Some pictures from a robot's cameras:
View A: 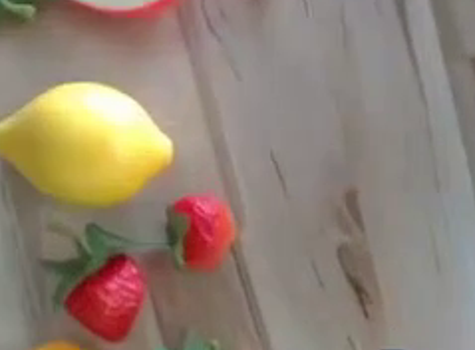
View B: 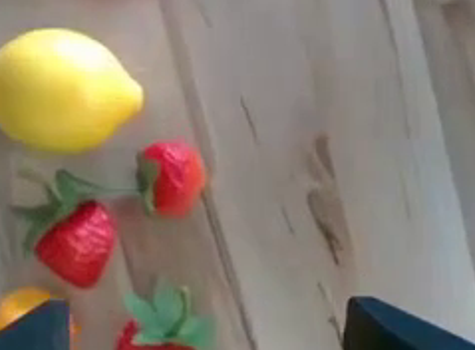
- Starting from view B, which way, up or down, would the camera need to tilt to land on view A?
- up
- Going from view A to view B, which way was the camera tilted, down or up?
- down
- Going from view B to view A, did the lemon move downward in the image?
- yes
